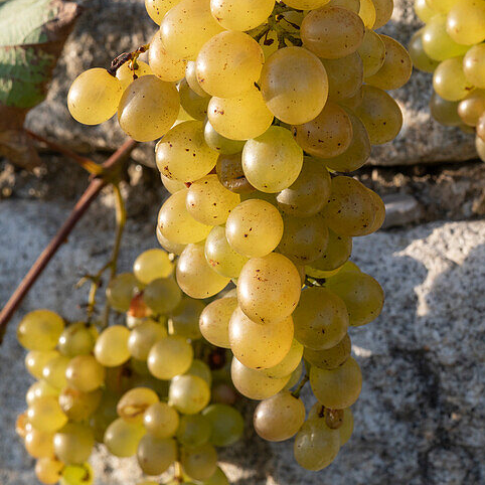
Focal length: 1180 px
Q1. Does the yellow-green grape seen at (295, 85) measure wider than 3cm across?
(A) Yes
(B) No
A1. B

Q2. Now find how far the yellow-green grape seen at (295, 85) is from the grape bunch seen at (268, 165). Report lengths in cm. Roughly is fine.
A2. 2cm

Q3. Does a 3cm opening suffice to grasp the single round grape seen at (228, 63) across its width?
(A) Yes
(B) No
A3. A

